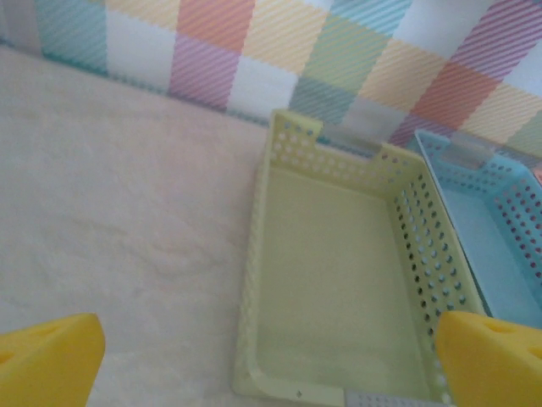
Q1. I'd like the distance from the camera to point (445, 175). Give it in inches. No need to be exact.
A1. 20 in

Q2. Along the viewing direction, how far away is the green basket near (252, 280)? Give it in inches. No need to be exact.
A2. 10 in

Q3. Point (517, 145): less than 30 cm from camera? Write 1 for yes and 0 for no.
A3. 0

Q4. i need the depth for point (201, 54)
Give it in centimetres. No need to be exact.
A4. 45 cm

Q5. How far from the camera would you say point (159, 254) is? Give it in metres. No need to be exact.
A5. 0.31 m

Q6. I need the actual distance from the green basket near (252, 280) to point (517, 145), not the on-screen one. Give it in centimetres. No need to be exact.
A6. 53 cm

